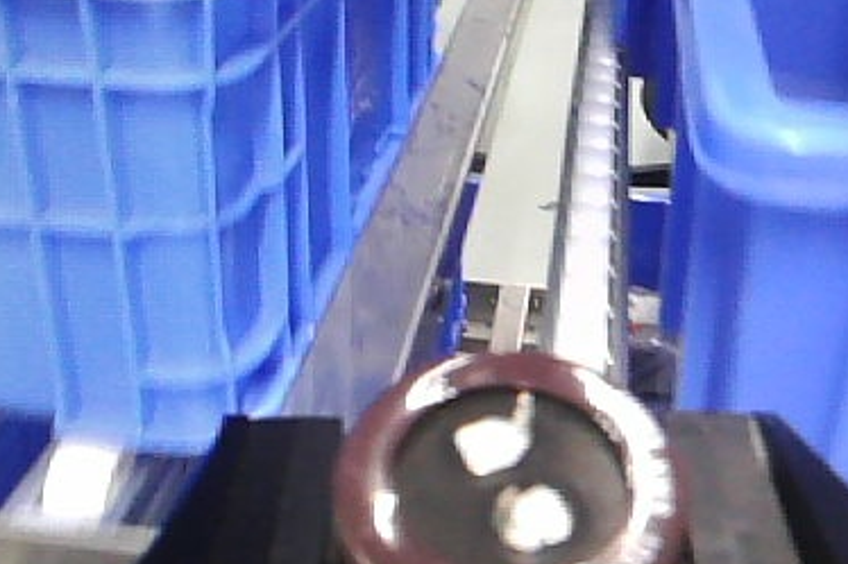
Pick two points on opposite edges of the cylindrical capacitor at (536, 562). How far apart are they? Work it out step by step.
True size ≈ 2.5 cm
Edges: (345, 562), (672, 562)
Size in the image = 672 - 345 = 327 px
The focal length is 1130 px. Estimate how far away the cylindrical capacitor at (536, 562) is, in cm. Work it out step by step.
Depth = focal length × true size / size in the image = 1130 × 2.5 / 327 = 8.6 cm
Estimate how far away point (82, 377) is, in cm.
37.6
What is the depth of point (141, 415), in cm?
37.3
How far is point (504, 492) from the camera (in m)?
0.092
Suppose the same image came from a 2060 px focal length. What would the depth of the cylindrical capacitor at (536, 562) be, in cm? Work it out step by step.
Depth = focal length × true size / size in the image = 2060 × 2.5 / 327 = 15.7 cm
